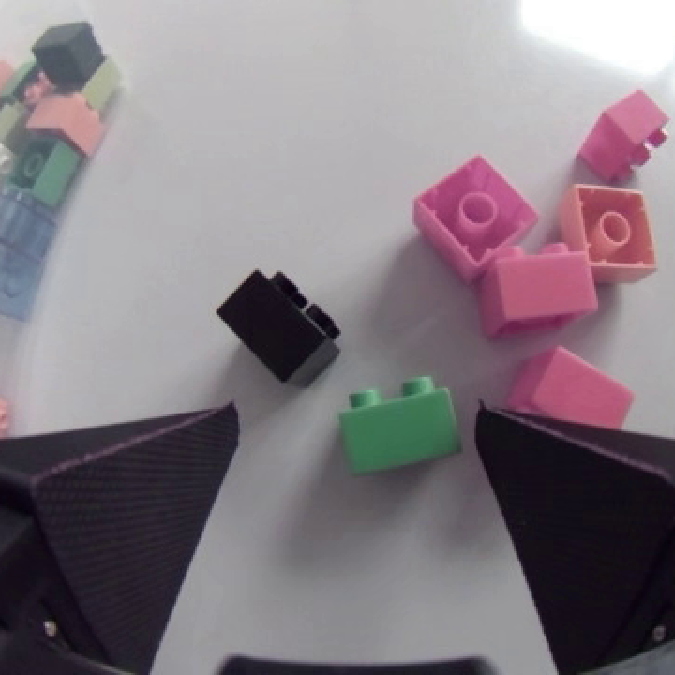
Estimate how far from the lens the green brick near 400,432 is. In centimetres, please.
around 11.3 cm
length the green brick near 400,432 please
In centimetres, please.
around 3.1 cm
